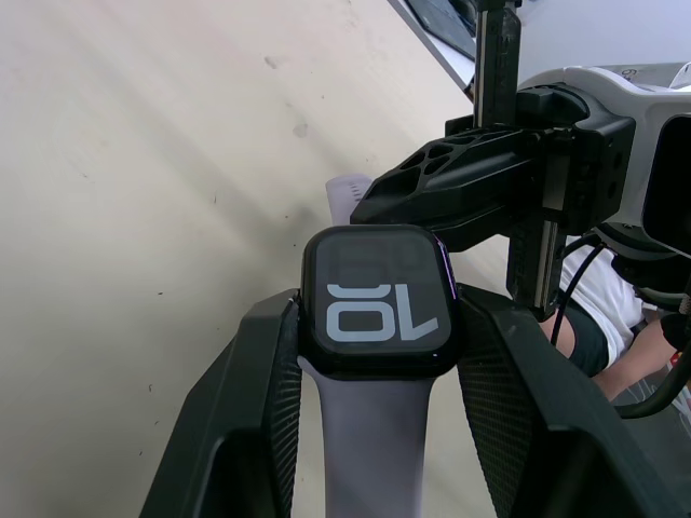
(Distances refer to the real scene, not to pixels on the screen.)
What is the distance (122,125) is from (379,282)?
0.120 meters

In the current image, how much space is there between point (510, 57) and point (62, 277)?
0.524 feet

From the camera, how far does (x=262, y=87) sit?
0.749ft

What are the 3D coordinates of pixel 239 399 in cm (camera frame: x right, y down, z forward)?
(-1.5, 2.1, 6.2)

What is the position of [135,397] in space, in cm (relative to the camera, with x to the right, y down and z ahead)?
(-5.5, 3.7, 11.1)

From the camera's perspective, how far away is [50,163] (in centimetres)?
12.8

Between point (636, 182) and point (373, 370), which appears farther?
point (636, 182)

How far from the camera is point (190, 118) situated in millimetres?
179

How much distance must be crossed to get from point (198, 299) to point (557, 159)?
0.124m

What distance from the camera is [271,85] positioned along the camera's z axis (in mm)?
235

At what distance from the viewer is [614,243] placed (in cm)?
22.1

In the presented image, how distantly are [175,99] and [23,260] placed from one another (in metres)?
0.097

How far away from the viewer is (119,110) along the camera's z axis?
0.156 m

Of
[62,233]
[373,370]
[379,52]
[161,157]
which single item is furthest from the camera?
[379,52]

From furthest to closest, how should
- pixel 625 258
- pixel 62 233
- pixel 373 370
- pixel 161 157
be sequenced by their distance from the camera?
1. pixel 625 258
2. pixel 161 157
3. pixel 62 233
4. pixel 373 370

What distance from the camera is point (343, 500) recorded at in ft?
0.290

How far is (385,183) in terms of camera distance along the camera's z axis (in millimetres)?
123

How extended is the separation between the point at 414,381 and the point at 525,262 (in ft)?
0.311

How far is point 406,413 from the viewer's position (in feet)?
0.287

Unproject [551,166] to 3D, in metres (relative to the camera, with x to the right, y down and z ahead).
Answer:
(0.067, -0.029, 0.135)

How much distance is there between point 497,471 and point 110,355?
98mm

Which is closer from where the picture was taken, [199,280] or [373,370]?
[373,370]

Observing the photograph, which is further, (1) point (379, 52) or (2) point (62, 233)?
(1) point (379, 52)
